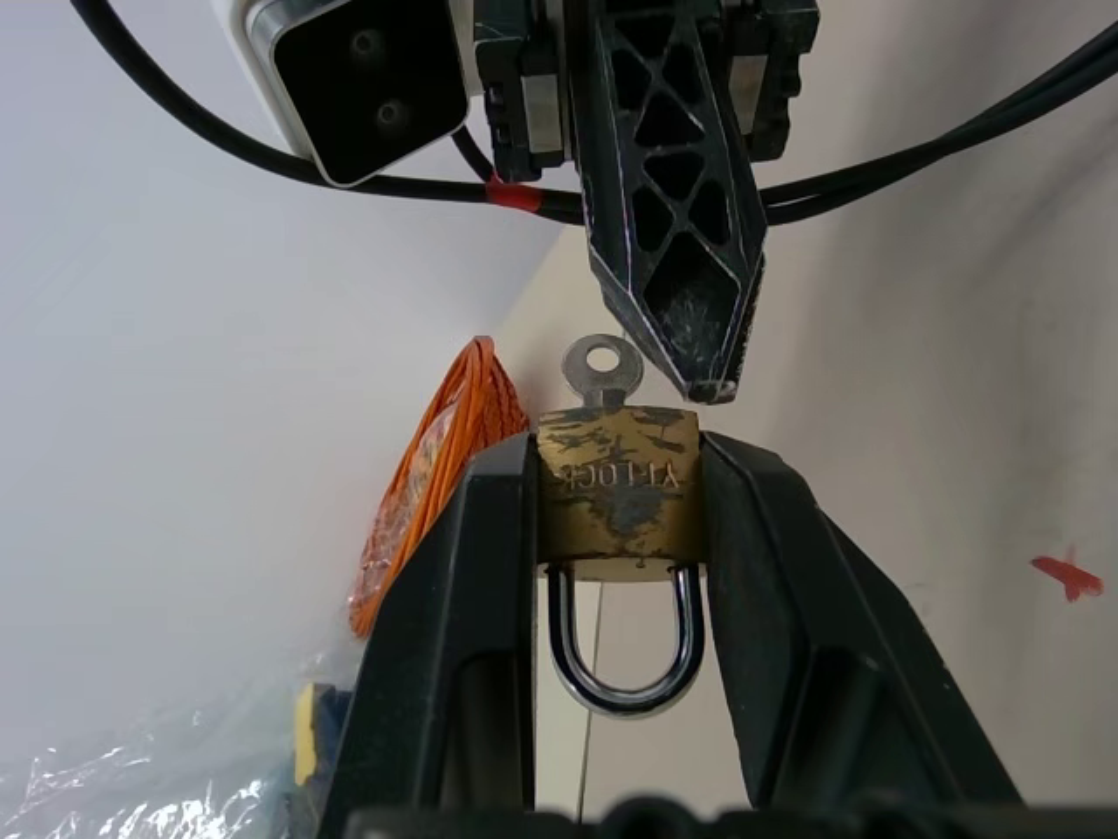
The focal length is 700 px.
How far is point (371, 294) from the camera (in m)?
0.776
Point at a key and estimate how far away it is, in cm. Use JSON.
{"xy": [601, 369], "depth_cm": 10.7}
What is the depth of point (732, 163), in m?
0.106
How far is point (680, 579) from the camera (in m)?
0.095
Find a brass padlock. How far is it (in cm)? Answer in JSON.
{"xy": [619, 493], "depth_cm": 9.1}
